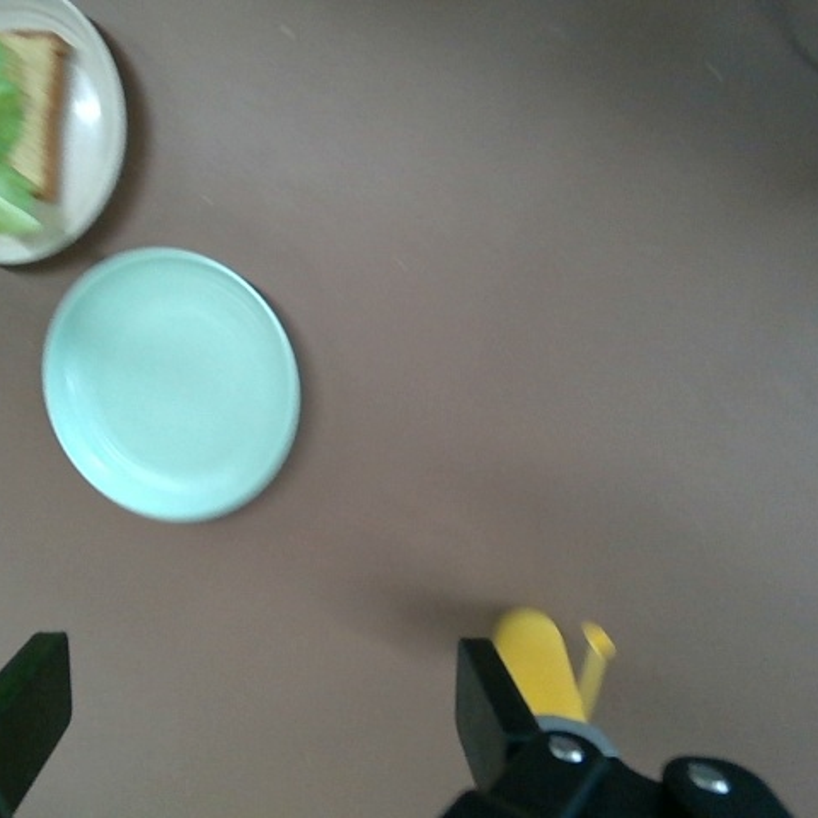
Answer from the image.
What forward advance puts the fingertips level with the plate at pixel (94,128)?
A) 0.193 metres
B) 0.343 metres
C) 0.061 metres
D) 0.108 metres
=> B
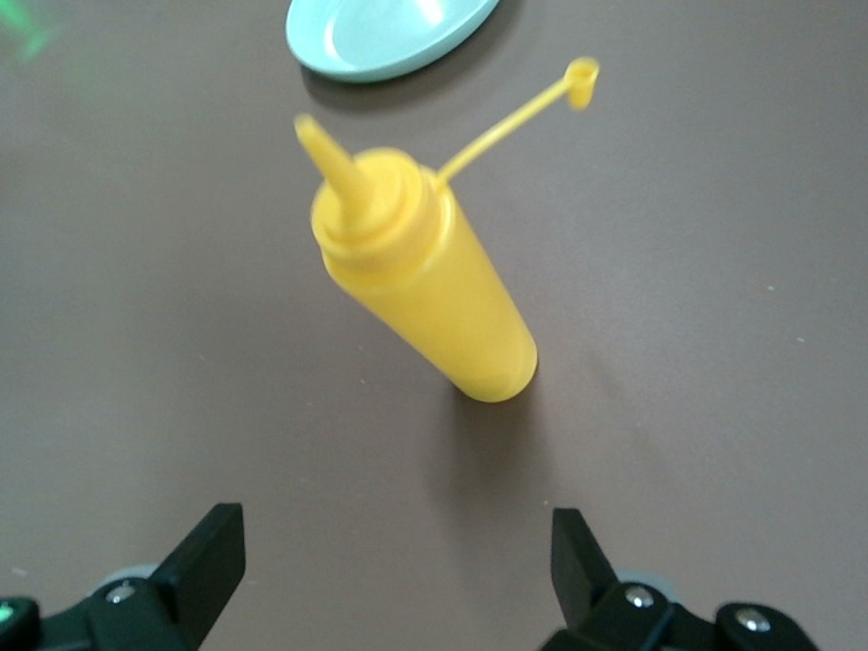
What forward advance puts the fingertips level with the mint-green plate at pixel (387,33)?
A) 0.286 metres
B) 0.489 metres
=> A
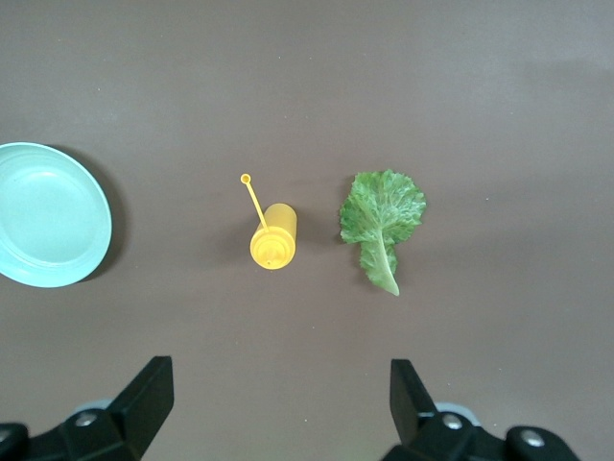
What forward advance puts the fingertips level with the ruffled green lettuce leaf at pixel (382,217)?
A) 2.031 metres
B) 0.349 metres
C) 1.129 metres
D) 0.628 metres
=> B
